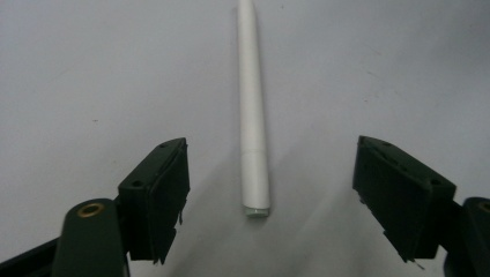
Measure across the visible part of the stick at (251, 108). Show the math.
Physical size ≈ 1.2 cm
Endpoints: (241, 108), (262, 108)
Apparent size = 262 - 241 = 21 px
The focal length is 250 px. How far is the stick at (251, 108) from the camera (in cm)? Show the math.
Distance = focal length · physical size / apparent size = 250 · 1.2 / 21 = 14.3 cm
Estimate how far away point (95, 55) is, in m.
0.164
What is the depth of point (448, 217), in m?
0.064
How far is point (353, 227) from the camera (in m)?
0.113
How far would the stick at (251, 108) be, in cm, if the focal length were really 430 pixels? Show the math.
Distance = focal length · physical size / apparent size = 430 · 1.2 / 21 = 24.6 cm
